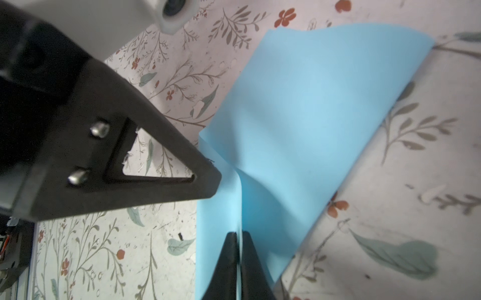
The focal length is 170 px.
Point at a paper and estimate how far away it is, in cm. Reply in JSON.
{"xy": [316, 90], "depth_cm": 10.1}
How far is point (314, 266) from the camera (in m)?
0.081
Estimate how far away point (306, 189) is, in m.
0.090
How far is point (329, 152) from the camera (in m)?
0.089
